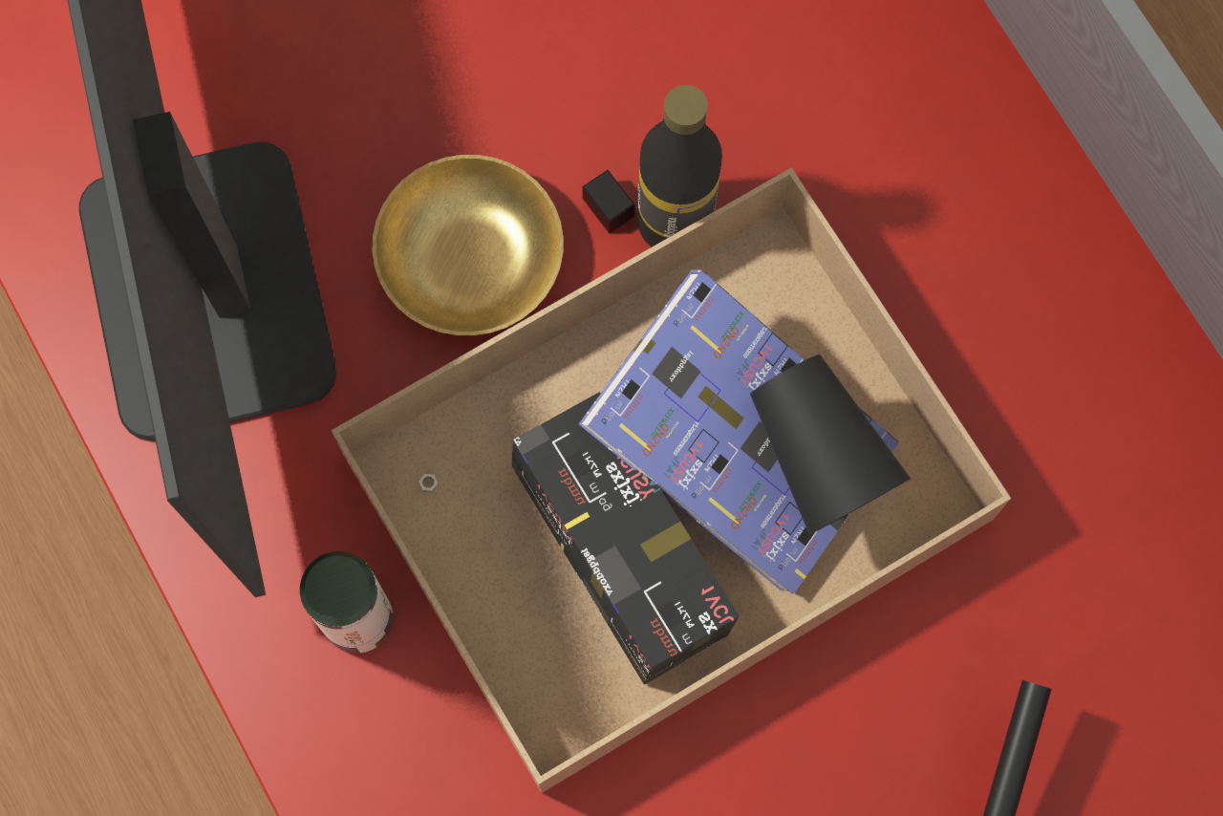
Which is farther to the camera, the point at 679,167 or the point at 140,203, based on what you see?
the point at 679,167

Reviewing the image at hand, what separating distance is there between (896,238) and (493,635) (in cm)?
44.6

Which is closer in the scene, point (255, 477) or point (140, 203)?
point (140, 203)

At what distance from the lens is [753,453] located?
62.83 inches

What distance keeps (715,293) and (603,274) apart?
147 millimetres

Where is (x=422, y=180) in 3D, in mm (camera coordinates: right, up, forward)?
(-147, 178, 1689)

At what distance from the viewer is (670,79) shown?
1.74 metres

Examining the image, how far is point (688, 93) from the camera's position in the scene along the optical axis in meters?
1.49

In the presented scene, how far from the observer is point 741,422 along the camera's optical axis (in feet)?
5.22

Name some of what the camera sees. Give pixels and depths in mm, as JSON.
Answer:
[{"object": "box", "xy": [623, 545], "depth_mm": 1567}, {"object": "book", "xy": [712, 427], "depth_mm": 1583}]

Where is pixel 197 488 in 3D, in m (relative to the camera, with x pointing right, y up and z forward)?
(-0.254, -0.049, 1.325)

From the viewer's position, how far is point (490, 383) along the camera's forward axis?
1.67 metres

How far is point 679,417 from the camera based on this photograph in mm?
1573

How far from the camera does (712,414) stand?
1.58m

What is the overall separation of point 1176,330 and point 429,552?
60.6 cm

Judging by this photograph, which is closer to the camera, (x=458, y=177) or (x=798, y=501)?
(x=798, y=501)

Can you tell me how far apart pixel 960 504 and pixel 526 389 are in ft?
1.13

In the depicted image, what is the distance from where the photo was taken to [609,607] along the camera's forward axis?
157.4 cm
